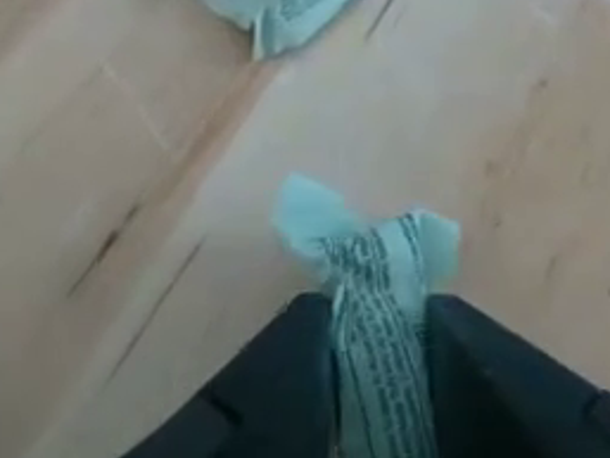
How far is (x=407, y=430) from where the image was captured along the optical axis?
0.097 meters

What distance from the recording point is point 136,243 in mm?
122

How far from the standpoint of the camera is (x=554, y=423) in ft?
0.231

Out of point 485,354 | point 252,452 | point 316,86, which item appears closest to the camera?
point 252,452

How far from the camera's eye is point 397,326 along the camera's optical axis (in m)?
0.102

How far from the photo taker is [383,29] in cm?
14.7

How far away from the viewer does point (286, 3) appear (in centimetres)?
13.9

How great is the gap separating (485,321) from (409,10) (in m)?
0.075

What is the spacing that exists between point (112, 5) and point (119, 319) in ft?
0.208

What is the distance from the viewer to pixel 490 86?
0.463 ft

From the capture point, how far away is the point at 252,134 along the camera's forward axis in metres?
0.133

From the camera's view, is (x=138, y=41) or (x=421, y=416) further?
(x=138, y=41)

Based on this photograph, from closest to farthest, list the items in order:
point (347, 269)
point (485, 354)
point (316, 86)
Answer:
point (485, 354) < point (347, 269) < point (316, 86)

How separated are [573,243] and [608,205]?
1.1 cm

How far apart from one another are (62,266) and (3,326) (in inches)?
0.48

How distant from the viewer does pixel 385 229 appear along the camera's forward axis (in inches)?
4.32

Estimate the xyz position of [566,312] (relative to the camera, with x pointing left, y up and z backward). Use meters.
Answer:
(-0.041, -0.013, -0.120)

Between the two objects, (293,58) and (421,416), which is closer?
(421,416)

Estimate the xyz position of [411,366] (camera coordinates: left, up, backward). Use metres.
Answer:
(-0.014, -0.018, -0.100)

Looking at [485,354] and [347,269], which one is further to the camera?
[347,269]

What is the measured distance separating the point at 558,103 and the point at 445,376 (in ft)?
0.220

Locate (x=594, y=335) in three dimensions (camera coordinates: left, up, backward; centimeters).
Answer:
(-4.5, -1.6, -11.9)

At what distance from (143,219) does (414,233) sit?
44 mm
